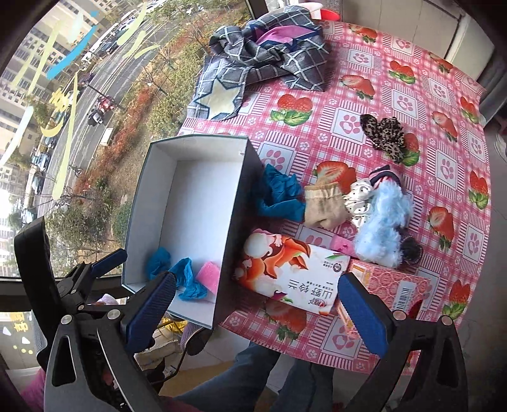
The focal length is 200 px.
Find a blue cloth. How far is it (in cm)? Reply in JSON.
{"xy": [279, 202], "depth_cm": 29.6}
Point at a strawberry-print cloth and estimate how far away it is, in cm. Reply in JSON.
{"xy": [301, 131], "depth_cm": 34.6}
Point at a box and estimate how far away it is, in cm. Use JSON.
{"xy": [194, 205], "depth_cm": 37.8}
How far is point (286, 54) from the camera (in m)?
0.309
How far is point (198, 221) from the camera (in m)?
0.371
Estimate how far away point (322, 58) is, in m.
0.309
